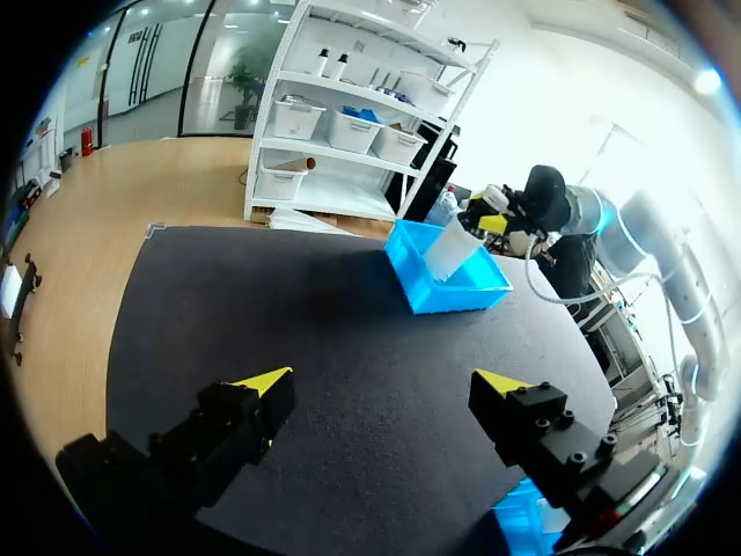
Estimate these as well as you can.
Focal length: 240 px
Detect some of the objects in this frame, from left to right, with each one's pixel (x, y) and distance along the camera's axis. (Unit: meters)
1. white storage bin: [277, 184], 1.320 m
2. white storage bin: [293, 121], 1.063 m
3. brown cardboard tube: [306, 163], 1.287 m
4. white metal shelf: [317, 191], 1.618 m
5. white metal shelf: [318, 146], 1.183 m
6. white storage bin: [346, 132], 1.180 m
7. white metal shelf: [352, 89], 0.997 m
8. white storage bin: [391, 144], 1.312 m
9. white storage bin: [428, 95], 1.141 m
10. clear plastic bottle: [445, 207], 2.208 m
11. blue plastic bin: [479, 283], 0.524 m

